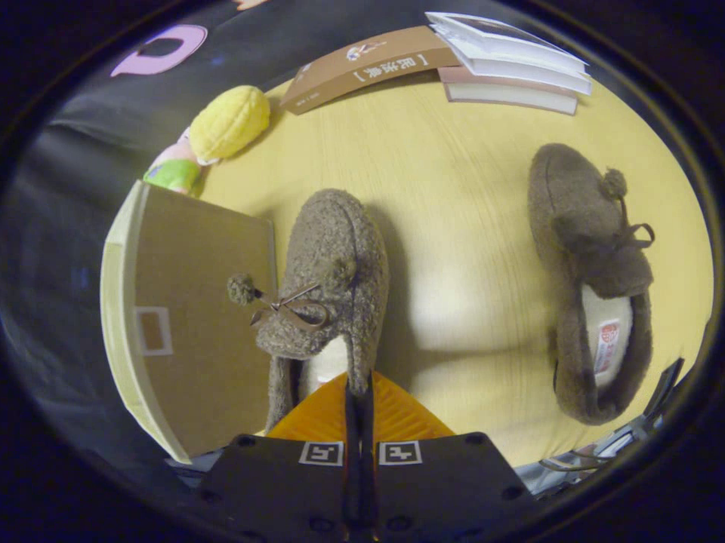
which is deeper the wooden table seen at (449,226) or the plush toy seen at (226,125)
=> the plush toy
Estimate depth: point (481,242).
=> 19.5 centimetres
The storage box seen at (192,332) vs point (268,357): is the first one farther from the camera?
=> no
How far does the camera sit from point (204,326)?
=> 17.4 centimetres
